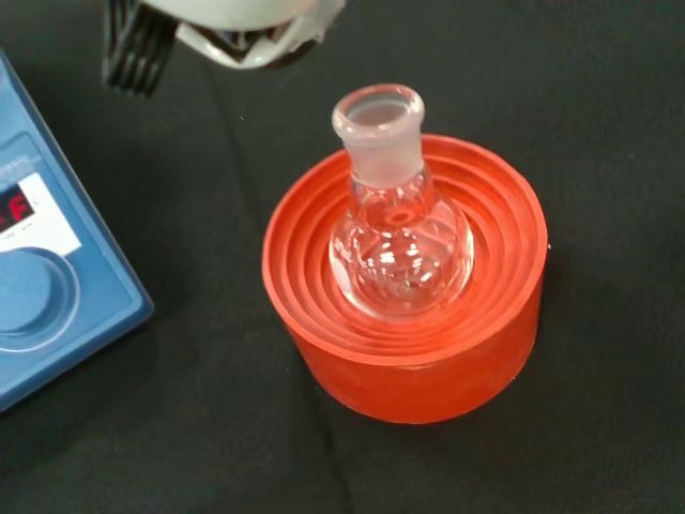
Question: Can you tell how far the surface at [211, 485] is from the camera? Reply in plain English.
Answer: Estimated at 9.1 in.

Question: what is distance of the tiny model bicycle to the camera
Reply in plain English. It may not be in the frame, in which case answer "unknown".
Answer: unknown

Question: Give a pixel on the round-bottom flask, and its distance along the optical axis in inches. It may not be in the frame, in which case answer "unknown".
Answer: [398, 238], 8.2 in

